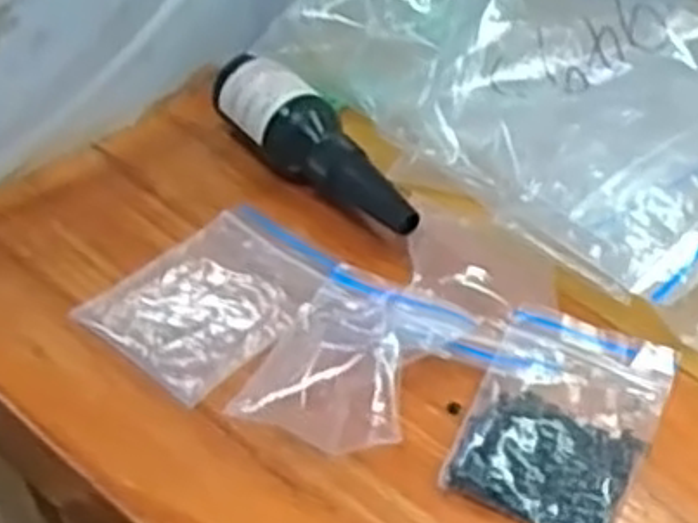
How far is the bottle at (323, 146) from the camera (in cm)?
35.1
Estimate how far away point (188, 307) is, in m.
0.317
